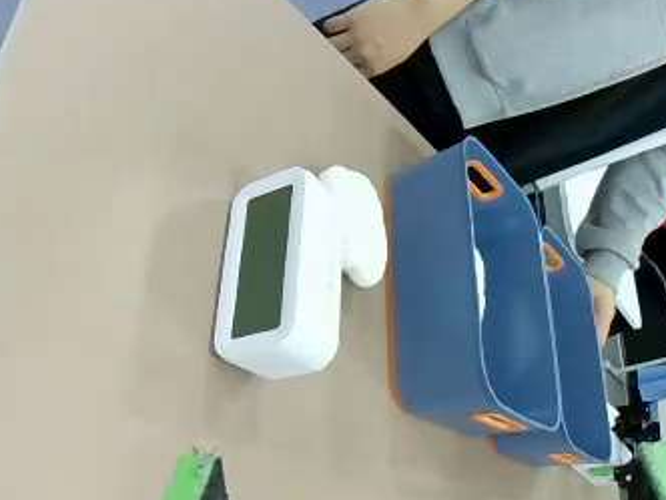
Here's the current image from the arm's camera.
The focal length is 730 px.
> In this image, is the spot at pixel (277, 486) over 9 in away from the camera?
Yes
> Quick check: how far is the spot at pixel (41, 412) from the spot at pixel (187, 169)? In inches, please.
8.3 in
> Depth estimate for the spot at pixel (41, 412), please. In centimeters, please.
35.9 cm
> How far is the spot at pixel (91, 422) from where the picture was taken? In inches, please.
15.1 in
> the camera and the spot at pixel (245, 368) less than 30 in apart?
Yes
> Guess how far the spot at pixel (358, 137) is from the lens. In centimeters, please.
71.9 cm
